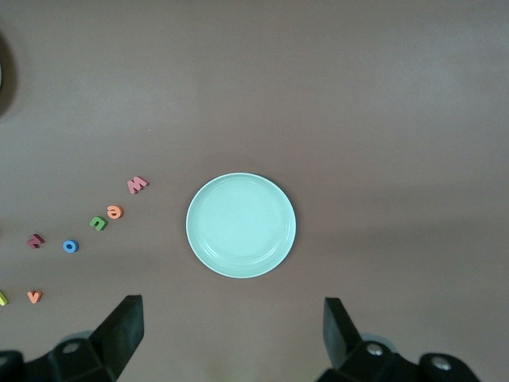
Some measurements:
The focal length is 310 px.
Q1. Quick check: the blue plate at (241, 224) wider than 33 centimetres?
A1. no

